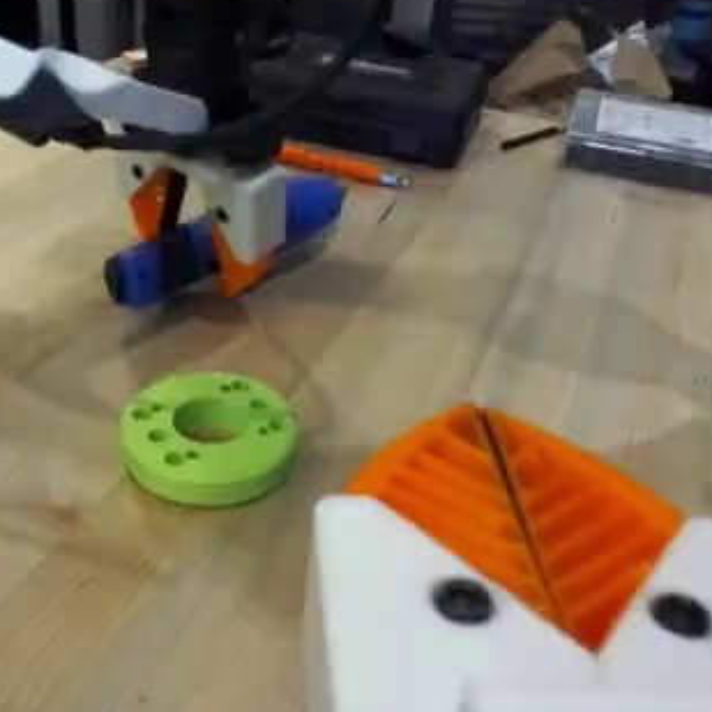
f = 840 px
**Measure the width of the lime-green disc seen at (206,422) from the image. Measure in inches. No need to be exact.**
Just about 3 in.

